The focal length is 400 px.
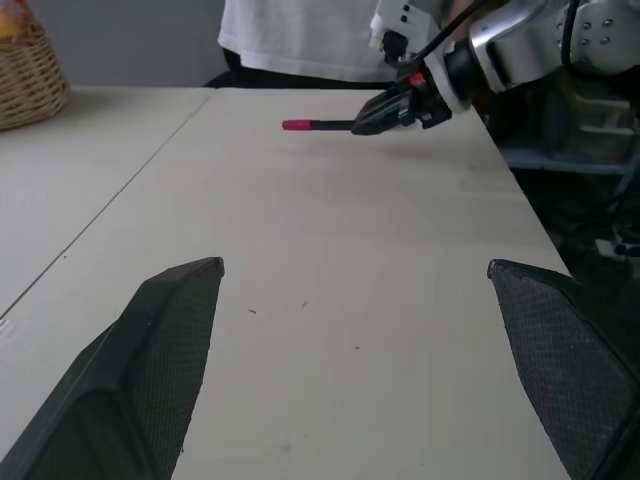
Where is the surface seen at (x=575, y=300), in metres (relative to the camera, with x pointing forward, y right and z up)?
(0.072, 0.047, -0.011)

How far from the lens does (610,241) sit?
1018 mm

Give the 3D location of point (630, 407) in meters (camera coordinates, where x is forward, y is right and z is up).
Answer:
(0.058, 0.046, -0.025)

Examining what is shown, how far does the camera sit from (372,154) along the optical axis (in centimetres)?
40.2

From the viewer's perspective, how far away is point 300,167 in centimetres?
38.0

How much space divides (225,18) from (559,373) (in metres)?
0.724

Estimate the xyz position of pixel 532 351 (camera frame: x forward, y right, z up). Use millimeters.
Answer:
(81, 44, -23)

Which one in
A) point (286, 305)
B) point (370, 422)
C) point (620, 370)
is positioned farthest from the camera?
point (286, 305)

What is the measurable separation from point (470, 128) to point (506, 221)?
0.602ft

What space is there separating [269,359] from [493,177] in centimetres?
27.7

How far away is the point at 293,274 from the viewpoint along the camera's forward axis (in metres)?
0.261

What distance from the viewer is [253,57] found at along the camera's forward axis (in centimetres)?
63.8

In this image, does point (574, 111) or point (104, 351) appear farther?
point (574, 111)

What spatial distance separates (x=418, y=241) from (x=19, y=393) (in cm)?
25.7

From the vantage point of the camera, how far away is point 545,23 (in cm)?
26.8

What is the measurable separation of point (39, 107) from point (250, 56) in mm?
318

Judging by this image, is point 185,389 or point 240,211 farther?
point 240,211

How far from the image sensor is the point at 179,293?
0.246 ft

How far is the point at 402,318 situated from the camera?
0.761ft

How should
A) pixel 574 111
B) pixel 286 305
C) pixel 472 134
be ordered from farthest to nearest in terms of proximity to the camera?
pixel 574 111 > pixel 472 134 > pixel 286 305

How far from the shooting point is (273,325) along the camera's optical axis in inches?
8.98

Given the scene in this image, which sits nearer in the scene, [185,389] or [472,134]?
[185,389]

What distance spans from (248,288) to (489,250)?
0.173 m
